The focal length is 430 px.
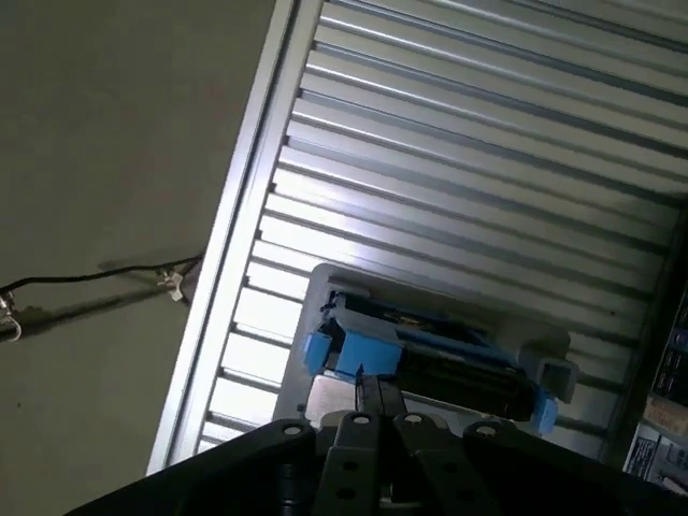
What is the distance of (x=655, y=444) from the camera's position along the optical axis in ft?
1.073

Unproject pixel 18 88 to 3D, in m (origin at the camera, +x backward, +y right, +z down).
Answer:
(-1.139, -0.878, -0.475)

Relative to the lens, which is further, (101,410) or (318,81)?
(101,410)

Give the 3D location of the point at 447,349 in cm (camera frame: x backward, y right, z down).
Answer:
(-22.2, 5.4, 4.5)

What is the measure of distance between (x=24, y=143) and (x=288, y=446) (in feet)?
4.596

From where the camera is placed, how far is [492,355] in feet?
0.740

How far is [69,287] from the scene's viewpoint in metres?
1.167

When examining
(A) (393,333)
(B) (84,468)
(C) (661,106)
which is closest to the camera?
(A) (393,333)

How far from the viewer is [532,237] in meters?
0.345

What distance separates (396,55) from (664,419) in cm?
34.5

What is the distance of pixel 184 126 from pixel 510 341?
106.3 cm

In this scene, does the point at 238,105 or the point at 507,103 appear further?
the point at 238,105

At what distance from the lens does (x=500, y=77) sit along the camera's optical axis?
0.342 metres

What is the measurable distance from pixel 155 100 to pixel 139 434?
3.047 feet

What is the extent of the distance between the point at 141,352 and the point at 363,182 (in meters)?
1.058

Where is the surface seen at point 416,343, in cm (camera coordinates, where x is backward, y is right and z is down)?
(-21.7, 3.7, 4.0)

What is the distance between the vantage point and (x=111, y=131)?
114.1cm

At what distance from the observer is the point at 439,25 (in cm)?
34.3

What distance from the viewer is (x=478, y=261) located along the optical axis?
346 millimetres

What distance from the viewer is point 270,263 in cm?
35.1

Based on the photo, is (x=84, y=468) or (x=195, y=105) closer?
(x=195, y=105)

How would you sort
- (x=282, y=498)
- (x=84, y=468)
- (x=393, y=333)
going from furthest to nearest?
(x=84, y=468) > (x=393, y=333) > (x=282, y=498)

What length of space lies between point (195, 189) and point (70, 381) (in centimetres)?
64.8
